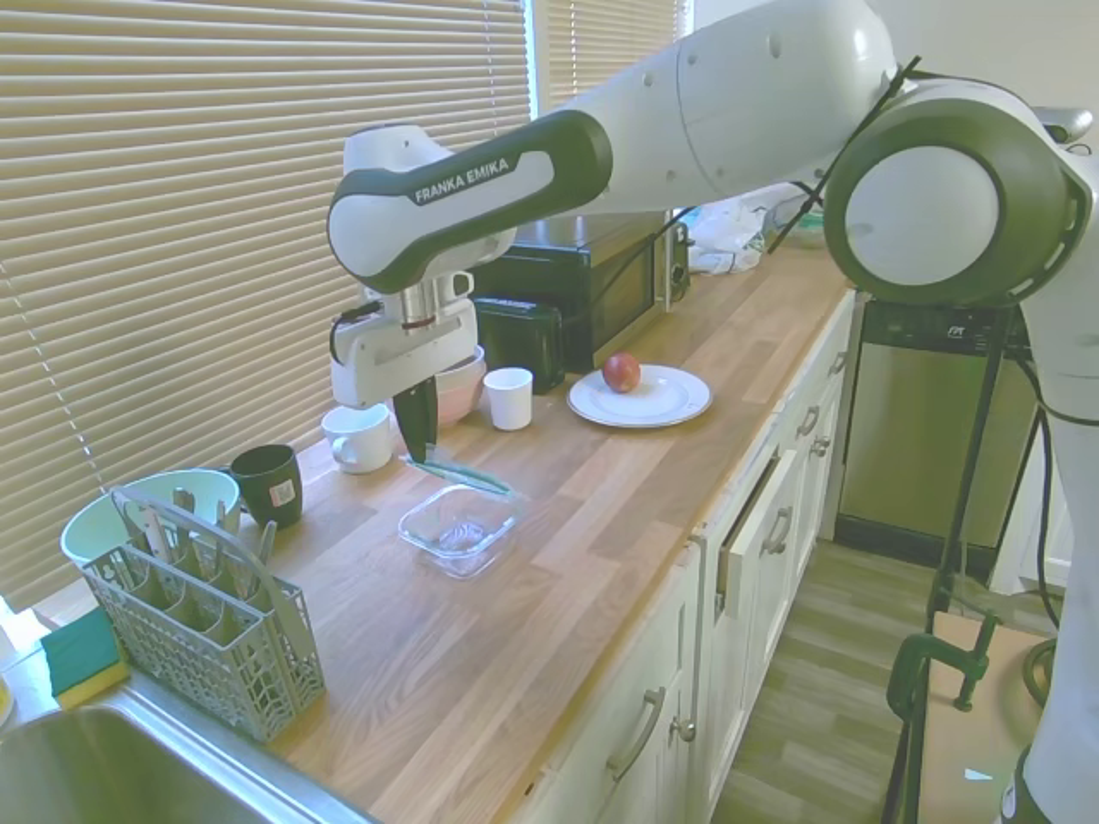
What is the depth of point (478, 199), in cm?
48.1
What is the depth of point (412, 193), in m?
0.50
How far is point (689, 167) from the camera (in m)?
0.45
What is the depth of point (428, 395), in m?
0.76
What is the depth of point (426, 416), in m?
0.76
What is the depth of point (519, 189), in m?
0.47
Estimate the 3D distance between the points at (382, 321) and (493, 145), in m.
0.26
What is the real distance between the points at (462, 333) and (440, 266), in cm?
21.2
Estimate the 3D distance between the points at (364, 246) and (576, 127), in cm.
19.3
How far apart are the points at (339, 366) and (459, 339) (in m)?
0.16
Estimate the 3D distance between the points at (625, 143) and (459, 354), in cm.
38.6
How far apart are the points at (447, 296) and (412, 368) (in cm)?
8.4
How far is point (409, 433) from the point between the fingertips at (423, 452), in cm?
3.3
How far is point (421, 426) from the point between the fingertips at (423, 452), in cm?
4.2
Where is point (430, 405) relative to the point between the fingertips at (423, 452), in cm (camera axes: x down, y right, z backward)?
-5.4, 1.2, 2.3
